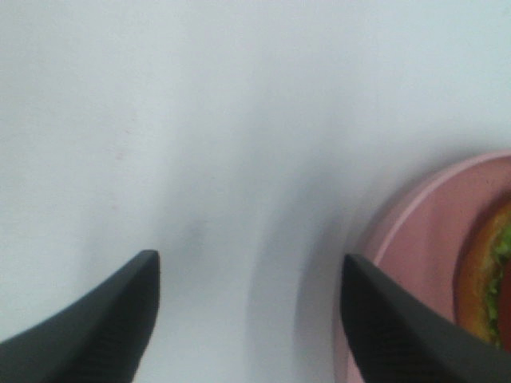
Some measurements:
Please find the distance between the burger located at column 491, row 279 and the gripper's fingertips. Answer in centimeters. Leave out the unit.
12.6
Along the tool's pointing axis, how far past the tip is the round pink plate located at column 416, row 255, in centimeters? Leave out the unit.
6.1
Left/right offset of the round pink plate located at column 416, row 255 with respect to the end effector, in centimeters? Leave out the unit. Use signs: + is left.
-7.7
